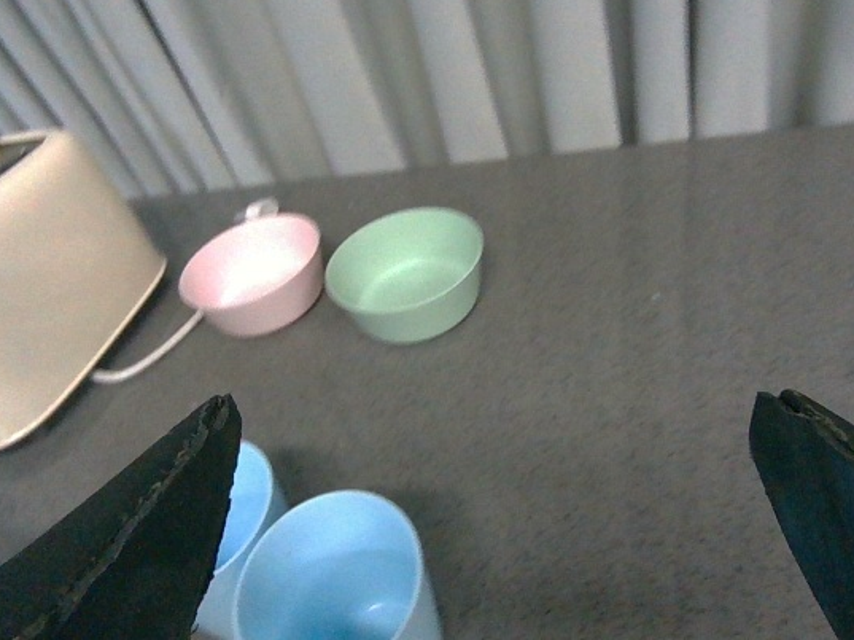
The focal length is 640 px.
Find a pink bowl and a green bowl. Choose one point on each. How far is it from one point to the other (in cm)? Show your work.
Pink bowl: at (253, 277), depth ≈ 55.2 cm
Green bowl: at (404, 274), depth ≈ 50.9 cm
Difference in the image plane ≈ 13.3 cm
Depth difference = 55.2 - 50.9 = 4.3 cm
Distance = sqrt(difference in the image plane^2 + depth difference^2) = sqrt(13.3^2 + 4.3^2) = 14.0 cm
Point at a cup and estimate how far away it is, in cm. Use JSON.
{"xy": [337, 569], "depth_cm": 29.3}
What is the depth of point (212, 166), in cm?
70.9
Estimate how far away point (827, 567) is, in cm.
8.4
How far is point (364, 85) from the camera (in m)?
0.609
